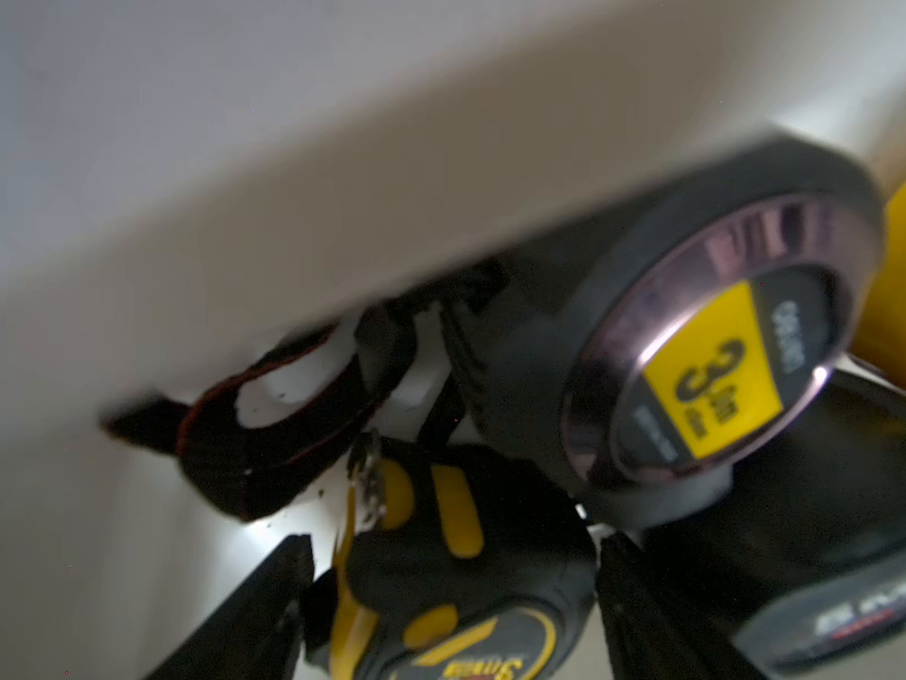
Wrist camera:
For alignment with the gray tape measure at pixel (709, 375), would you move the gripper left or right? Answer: right
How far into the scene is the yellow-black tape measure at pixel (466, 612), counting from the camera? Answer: about 7.3 centimeters
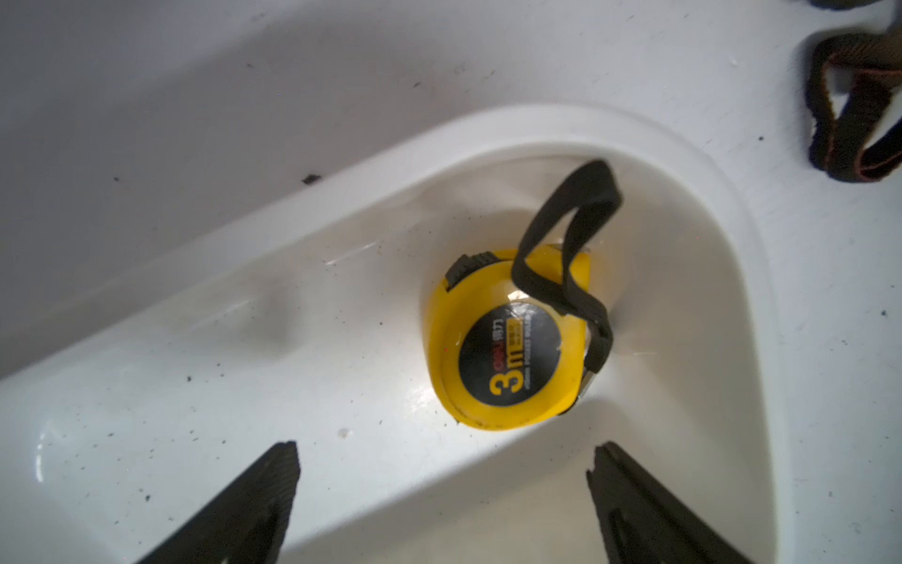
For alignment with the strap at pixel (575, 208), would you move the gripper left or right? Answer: right
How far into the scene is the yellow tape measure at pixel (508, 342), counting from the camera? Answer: about 10.0 centimeters
